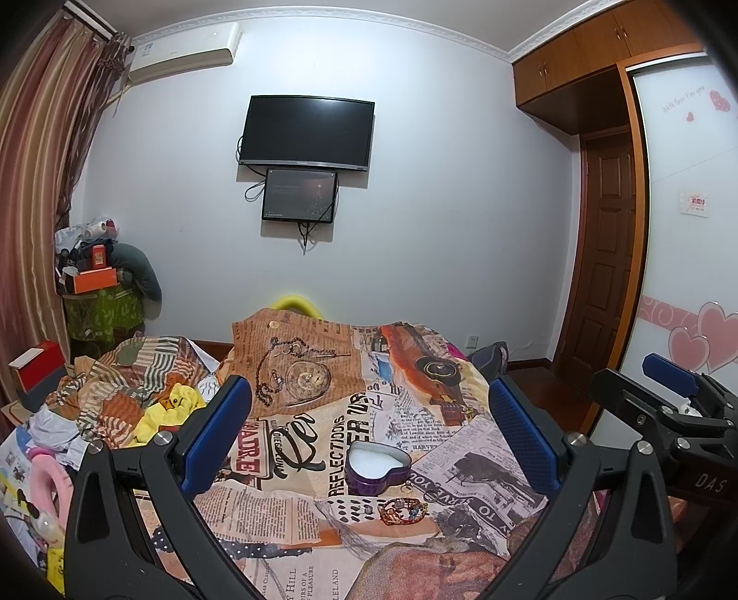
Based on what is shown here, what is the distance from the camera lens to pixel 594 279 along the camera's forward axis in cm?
161.7

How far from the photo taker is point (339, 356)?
0.833 meters

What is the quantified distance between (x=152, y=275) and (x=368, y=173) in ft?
4.662

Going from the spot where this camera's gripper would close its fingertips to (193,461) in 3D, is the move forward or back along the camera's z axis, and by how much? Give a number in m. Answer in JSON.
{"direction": "back", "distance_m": 0.070}

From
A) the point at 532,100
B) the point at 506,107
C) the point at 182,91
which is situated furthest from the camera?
the point at 506,107

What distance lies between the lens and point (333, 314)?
66.55 inches

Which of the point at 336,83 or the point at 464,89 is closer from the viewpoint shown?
the point at 336,83

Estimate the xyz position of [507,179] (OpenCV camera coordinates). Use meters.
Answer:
(0.955, -0.814, 1.675)

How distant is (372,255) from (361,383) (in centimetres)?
105.1

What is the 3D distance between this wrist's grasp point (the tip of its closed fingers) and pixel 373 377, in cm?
64.9

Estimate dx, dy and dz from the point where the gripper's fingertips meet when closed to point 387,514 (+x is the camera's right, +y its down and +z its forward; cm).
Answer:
(2.3, 24.0, 15.1)

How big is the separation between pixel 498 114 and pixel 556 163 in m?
0.641

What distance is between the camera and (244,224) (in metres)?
1.470

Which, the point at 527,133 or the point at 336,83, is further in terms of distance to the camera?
the point at 527,133

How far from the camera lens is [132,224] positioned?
1.296m

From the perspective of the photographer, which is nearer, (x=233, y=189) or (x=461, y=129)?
(x=233, y=189)

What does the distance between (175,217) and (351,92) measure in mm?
1302

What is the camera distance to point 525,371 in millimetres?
2031

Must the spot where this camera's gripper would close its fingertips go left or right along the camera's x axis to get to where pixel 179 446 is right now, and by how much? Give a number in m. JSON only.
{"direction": "left", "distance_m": 0.056}

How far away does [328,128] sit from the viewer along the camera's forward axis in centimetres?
136.0

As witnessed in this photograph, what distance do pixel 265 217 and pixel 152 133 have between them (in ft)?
3.528

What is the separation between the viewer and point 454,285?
1786 millimetres

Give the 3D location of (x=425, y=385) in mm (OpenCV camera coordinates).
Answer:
(172, 267, 826)

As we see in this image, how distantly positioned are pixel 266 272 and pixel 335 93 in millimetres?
1163

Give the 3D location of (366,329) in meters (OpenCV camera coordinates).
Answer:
(-0.010, 0.123, 1.094)

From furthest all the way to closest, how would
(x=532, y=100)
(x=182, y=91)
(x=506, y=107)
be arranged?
1. (x=506, y=107)
2. (x=532, y=100)
3. (x=182, y=91)

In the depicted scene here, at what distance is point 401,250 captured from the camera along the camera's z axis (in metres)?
1.670
